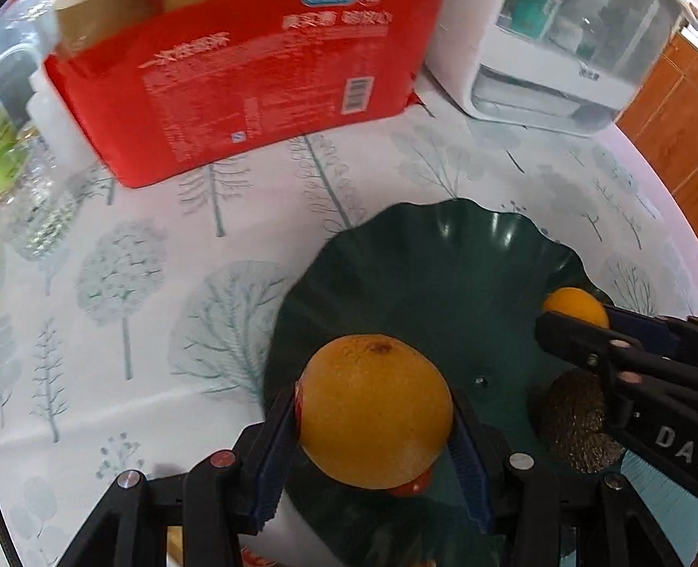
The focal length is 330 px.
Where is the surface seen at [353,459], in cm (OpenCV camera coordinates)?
(0.1, 5.0, 8.6)

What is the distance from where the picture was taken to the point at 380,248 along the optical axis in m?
0.200

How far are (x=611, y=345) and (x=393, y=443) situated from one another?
81 millimetres

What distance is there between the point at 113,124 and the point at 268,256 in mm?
149

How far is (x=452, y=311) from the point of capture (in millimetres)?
196

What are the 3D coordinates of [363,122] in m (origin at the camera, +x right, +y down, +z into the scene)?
(0.012, -0.150, 0.284)

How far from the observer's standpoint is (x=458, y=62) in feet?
0.833

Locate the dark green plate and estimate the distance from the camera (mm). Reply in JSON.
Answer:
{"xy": [440, 271], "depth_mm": 205}

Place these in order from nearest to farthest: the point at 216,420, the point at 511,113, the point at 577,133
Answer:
the point at 216,420
the point at 511,113
the point at 577,133

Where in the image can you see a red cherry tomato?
[410,484]

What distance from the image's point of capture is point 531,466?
0.213ft

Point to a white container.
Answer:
(565, 38)

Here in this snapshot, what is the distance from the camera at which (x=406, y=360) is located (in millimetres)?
95

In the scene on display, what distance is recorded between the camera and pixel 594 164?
305mm

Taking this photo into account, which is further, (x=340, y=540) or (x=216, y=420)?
(x=216, y=420)

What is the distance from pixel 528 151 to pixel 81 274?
0.425 m

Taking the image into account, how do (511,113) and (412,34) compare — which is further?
(511,113)

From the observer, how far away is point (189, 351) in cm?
18.2

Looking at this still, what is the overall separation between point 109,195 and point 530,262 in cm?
34.7

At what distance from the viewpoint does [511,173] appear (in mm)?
271
